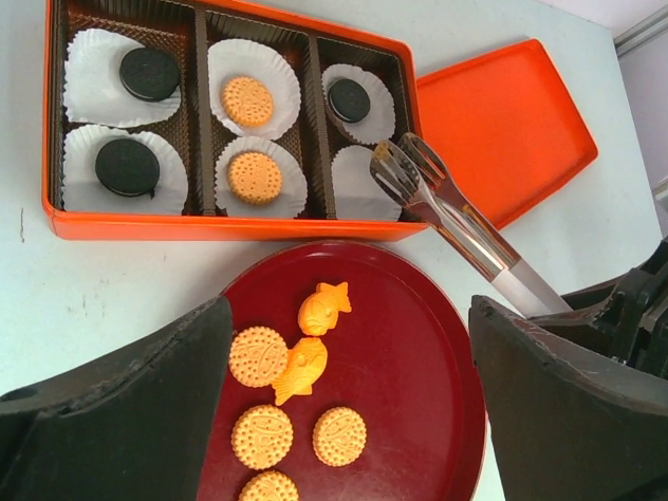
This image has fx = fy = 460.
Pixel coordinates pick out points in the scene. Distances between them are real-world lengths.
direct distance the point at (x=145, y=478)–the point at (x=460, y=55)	62.0cm
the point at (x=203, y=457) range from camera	12.3cm
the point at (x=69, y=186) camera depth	33.9cm
